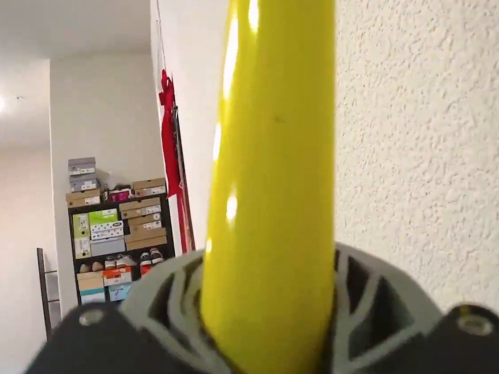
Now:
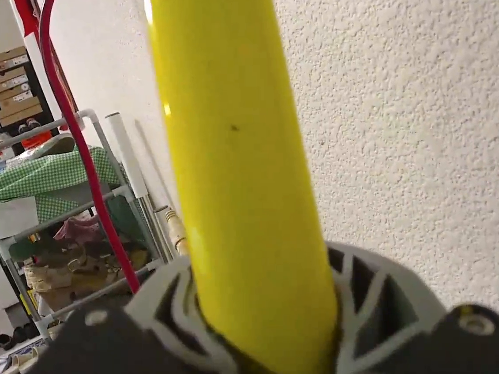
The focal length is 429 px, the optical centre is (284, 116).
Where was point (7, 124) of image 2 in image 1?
[132, 248]
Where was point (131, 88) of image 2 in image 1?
hidden
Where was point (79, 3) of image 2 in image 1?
hidden
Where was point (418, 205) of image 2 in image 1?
out of view
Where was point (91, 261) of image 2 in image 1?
out of view
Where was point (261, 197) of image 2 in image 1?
moved
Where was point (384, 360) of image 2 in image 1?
on the gripper
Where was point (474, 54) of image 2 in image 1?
out of view
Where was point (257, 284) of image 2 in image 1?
moved
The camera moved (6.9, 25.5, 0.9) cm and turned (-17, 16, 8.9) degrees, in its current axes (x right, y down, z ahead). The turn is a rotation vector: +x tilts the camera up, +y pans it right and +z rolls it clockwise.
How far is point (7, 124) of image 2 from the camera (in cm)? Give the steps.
Same point in image 1: (132, 248)
Lens distortion: too large to triangulate
Estimated depth ~ 277.0 cm
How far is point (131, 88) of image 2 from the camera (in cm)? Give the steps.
Same point in image 1: hidden, so can't triangulate
Estimated depth ~ 70.1 cm
